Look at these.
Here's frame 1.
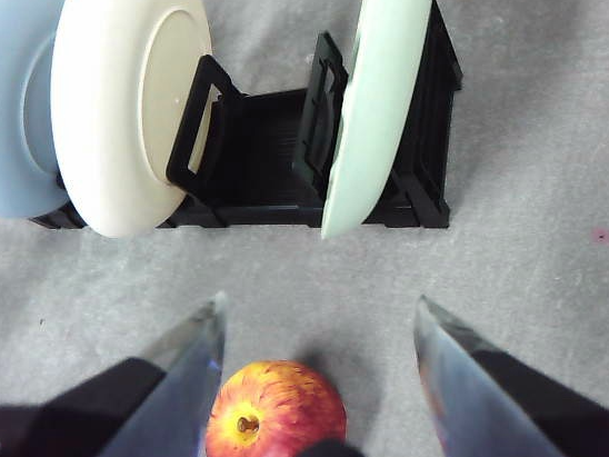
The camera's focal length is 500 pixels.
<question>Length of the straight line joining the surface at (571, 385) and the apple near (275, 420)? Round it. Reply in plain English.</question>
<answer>About 15 cm.</answer>
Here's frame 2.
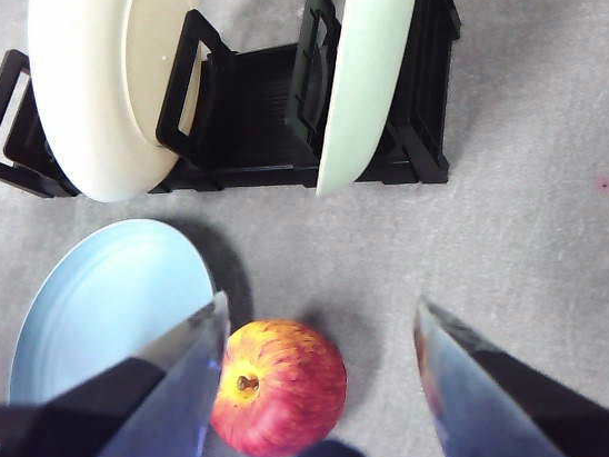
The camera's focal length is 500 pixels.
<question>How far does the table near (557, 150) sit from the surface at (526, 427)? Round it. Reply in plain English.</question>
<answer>That's roughly 24 cm.</answer>
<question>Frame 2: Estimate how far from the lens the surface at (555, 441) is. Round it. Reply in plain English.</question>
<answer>That's 7 cm.</answer>
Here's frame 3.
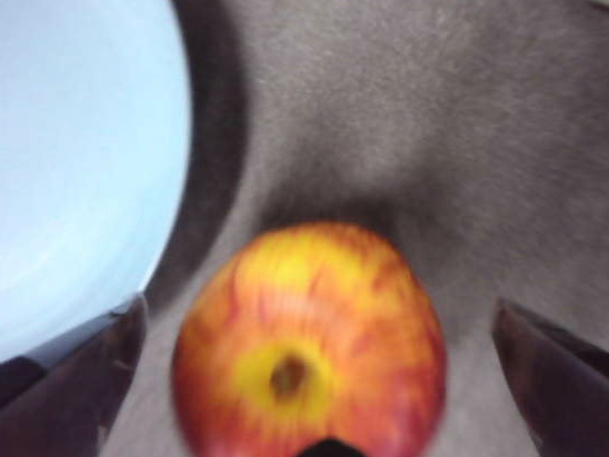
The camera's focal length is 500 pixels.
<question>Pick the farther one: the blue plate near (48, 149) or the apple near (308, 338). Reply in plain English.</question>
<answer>The blue plate is more distant.</answer>
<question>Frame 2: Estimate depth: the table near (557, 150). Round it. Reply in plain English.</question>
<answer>28 cm from the camera.</answer>
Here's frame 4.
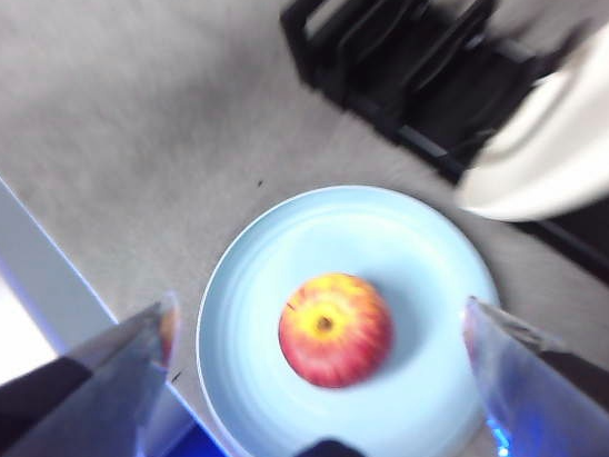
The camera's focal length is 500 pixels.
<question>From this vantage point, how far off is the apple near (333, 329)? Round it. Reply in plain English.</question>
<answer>Roughly 28 cm from the viewpoint.</answer>
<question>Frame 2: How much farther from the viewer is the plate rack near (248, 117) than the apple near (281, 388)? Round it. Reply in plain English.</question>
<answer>Estimated 15 cm.</answer>
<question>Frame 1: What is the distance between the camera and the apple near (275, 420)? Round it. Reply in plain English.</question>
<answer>Roughly 25 cm from the viewpoint.</answer>
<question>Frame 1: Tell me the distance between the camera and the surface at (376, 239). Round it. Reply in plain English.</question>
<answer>Maybe 33 cm.</answer>
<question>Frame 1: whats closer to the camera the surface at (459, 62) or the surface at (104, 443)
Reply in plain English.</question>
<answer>The surface at (104, 443) is the nearer one.</answer>
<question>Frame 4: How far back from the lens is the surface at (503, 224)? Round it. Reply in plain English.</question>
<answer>35 cm, roughly.</answer>
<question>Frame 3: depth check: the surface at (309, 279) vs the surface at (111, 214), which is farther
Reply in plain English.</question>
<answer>The more distant is the surface at (111, 214).</answer>
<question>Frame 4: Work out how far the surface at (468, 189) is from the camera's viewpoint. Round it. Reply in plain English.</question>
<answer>29 cm or so.</answer>
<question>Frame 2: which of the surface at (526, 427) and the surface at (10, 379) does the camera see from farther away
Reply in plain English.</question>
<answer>The surface at (10, 379) is deeper.</answer>
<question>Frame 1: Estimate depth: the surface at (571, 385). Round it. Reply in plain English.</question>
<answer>The camera is 25 cm from the surface at (571, 385).</answer>
